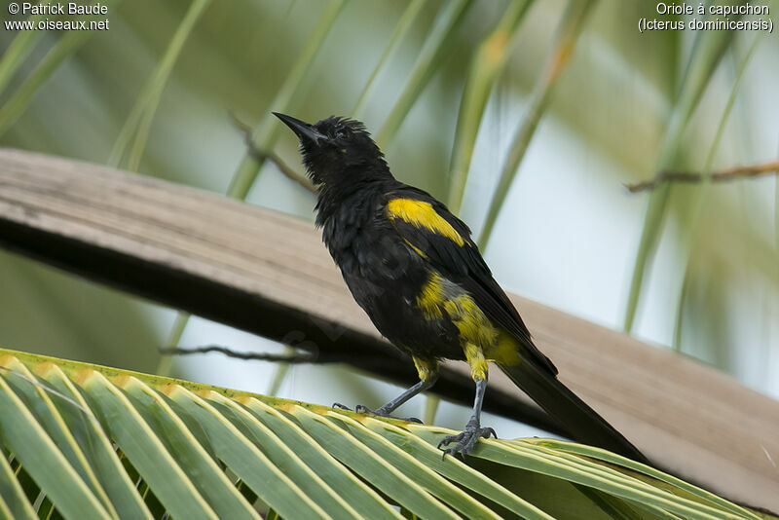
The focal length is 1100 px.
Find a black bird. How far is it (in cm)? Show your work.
Location: (428, 282)
Endpoints: (277, 113), (642, 461)
Span in the image = √((642 - 277)² + (461 - 113)²) = 504 px
Real span ≈ 20.6 cm
Depth = focal length × real span / span in the image = 1100 × 20.6 / 504 = 45.0 cm
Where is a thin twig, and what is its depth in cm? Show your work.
Location: (242, 354)
Endpoints: (159, 349), (315, 360)
Span in the image = √((315 - 159)² + (360 - 349)²) = 156 px
Real span ≈ 5.8 cm
Depth = focal length × real span / span in the image = 1100 × 5.8 / 156 = 40.9 cm
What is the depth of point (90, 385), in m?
0.305
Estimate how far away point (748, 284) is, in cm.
57.4
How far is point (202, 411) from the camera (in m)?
0.310
